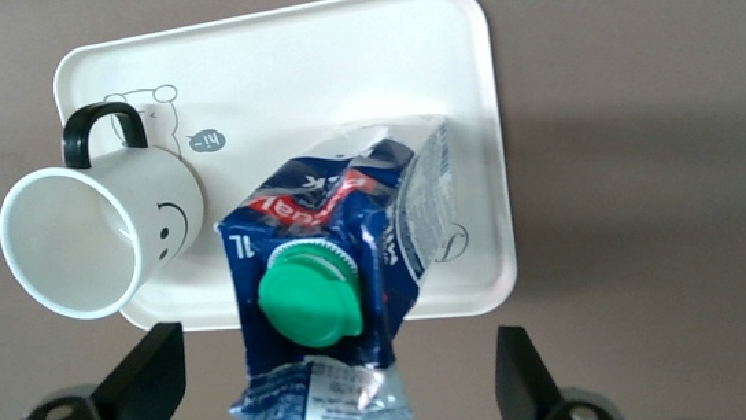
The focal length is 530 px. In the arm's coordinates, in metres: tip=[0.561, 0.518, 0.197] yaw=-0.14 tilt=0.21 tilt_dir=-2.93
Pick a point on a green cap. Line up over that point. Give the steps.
Green cap: at (309, 288)
Going straight down, the gripper lands at: (345, 339)
Offset right in the image ~ -0.011 m
Offset up in the image ~ 0.016 m
Image right, in the arm's axes = (cos(yaw), sin(yaw)) = (cos(-0.14), sin(-0.14)) = (0.990, -0.140)
Image up, in the arm's axes = (-sin(yaw), cos(yaw)) = (0.140, 0.990)
Move = offset right * image right + offset up * image up = -0.011 * (0.990, -0.140) + 0.016 * (0.140, 0.990) = (-0.009, 0.017) m
Target = tip + move = (0.561, 0.518) + (-0.009, 0.017) = (0.552, 0.535) m
Length of the move = sqrt((-0.009)**2 + 0.017**2) = 0.019 m
Lined up already (within 0.02 m)? 0.019 < 0.02, so yes
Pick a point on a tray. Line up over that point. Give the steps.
Tray: at (235, 95)
Going straight down, the gripper lands at: (345, 339)
Offset right in the image ~ -0.126 m
Offset up in the image ~ 0.056 m
Image right, in the arm's axes = (cos(yaw), sin(yaw)) = (cos(-0.14), sin(-0.14)) = (0.990, -0.140)
Image up, in the arm's axes = (-sin(yaw), cos(yaw)) = (0.140, 0.990)
Move = offset right * image right + offset up * image up = -0.126 * (0.990, -0.140) + 0.056 * (0.140, 0.990) = (-0.117, 0.073) m
Target = tip + move = (0.561, 0.518) + (-0.117, 0.073) = (0.444, 0.591) m
Length of the move = sqrt((-0.117)**2 + 0.073**2) = 0.138 m
Lined up already (within 0.02 m)? 0.138 >= 0.02, so no
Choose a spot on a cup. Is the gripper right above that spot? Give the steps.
Cup: at (89, 227)
Going straight down, the gripper lands at: (345, 339)
Offset right in the image ~ -0.230 m
Offset up in the image ~ -0.034 m, ignoring height (the point only appears above the landing spot because of the viewpoint)
Image right, in the arm's axes = (cos(yaw), sin(yaw)) = (cos(-0.14), sin(-0.14)) = (0.990, -0.140)
Image up, in the arm's axes = (-sin(yaw), cos(yaw)) = (0.140, 0.990)
Move = offset right * image right + offset up * image up = -0.230 * (0.990, -0.140) + (-0.034) * (0.140, 0.990) = (-0.232, -0.001) m
Target = tip + move = (0.561, 0.518) + (-0.232, -0.001) = (0.329, 0.517) m
Length of the move = sqrt((-0.232)**2 + (-0.001)**2) = 0.232 m
Lined up (within 0.02 m)? 0.232 >= 0.02, so no
